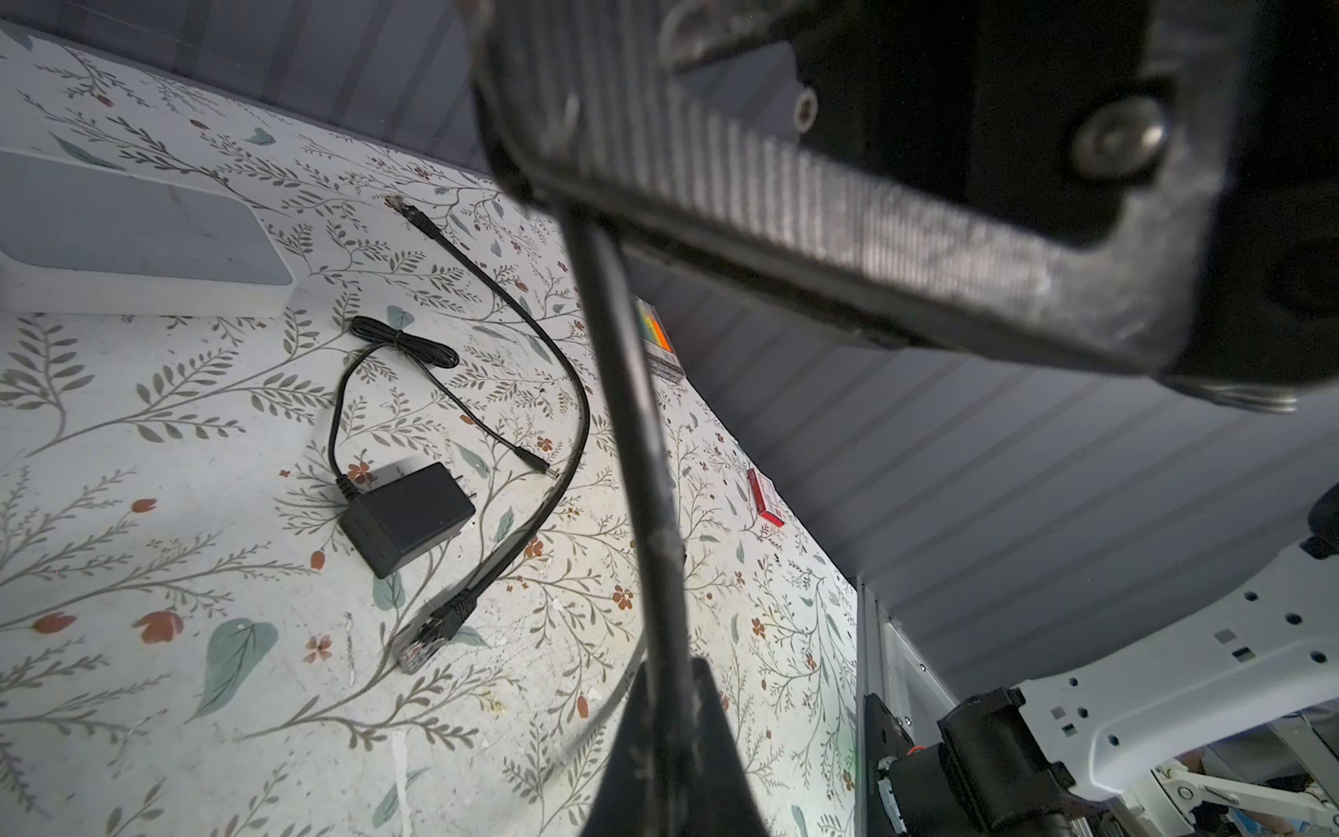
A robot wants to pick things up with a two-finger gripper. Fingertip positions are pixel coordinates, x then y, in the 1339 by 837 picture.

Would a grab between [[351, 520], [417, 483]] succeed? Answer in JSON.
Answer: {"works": false, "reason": "too_narrow"}

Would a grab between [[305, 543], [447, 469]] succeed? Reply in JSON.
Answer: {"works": true}

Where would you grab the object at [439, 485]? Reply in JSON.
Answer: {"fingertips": [[299, 511], [478, 517]]}

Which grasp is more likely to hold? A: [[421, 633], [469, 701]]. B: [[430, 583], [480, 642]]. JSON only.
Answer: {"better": "B", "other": "finger_hits_object"}

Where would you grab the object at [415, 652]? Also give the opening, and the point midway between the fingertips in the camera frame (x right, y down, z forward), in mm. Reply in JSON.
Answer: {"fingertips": [[481, 551], [513, 589]], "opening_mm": 28, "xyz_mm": [-101, 83, 274]}

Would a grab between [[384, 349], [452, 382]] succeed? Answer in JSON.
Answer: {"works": false, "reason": "finger_hits_object"}

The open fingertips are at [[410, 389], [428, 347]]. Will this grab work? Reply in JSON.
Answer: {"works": true}

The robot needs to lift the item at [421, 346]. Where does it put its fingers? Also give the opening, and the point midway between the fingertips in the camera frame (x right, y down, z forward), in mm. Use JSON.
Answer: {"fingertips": [[348, 367], [404, 323]], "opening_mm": 65, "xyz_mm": [-189, -45, 305]}

